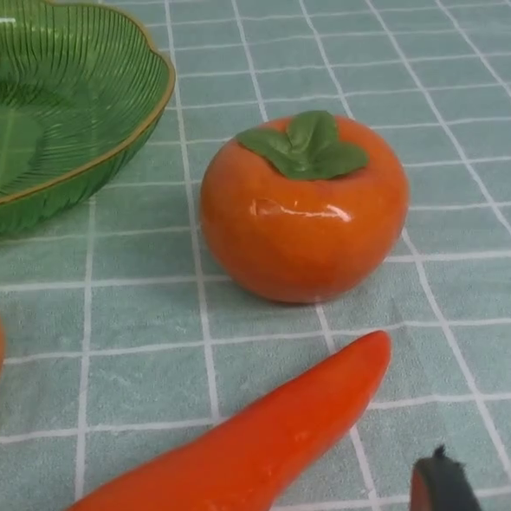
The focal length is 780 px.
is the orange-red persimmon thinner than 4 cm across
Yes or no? No.
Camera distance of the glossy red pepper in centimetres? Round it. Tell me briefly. I'd estimate 23 cm.
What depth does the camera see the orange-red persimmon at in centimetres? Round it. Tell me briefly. The orange-red persimmon sits about 29 cm away.
